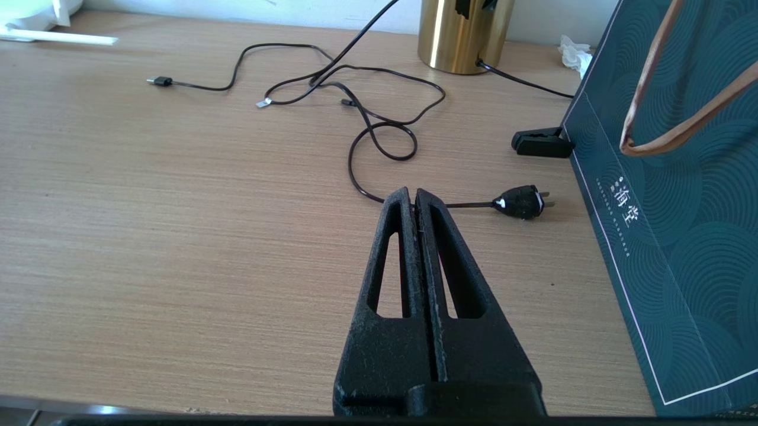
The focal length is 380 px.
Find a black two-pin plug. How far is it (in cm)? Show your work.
Pixel: (522, 203)
Endpoints: (514, 187), (530, 218)
Apparent span = sqrt((530 - 514)^2 + (218 - 187)^2) = 35 px
True span: about 3.1 cm
Distance from the camera = focal length * true span / apparent span = 380 * 3.1 / 35 = 33.7 cm
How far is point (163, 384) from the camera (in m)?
0.254
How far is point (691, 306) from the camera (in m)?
0.233
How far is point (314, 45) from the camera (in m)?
0.557
